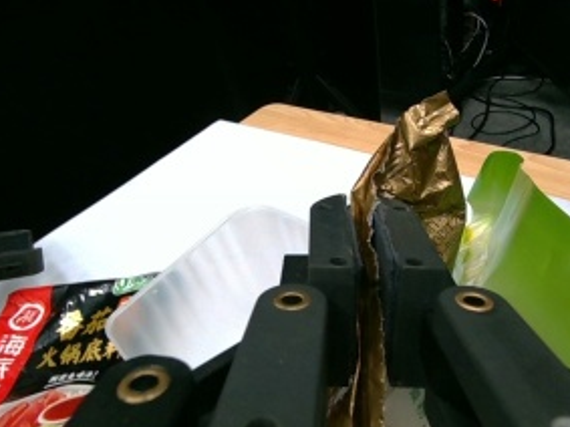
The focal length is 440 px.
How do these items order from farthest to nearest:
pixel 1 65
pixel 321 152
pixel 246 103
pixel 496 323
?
pixel 246 103, pixel 1 65, pixel 321 152, pixel 496 323

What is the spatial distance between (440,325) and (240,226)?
0.241 m

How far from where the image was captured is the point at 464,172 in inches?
16.96

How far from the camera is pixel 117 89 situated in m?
1.117

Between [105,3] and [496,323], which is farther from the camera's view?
[105,3]

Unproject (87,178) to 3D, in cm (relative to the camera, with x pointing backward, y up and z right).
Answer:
(-111.4, 8.7, -48.0)

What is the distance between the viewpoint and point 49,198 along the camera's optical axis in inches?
41.67

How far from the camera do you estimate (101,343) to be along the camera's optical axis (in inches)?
13.44

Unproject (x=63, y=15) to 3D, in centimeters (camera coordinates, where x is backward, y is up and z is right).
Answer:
(-99.8, 43.5, -48.2)

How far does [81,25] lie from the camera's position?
1.028 m

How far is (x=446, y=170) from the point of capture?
0.402 ft

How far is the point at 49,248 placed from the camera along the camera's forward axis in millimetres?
506

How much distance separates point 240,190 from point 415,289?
420 mm

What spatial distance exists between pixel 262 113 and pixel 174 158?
0.151 metres

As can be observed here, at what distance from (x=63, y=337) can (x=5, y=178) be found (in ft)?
2.539

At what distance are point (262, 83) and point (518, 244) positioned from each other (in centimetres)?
145.1

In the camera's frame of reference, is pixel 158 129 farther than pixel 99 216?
Yes

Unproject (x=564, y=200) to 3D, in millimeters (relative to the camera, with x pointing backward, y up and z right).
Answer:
(-348, 11, 235)

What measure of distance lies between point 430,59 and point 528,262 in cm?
156.8

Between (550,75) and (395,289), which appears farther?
(550,75)

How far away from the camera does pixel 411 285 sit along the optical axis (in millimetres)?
76

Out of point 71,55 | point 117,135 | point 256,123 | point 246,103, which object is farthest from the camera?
point 246,103

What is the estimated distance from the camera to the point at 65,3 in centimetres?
99.9
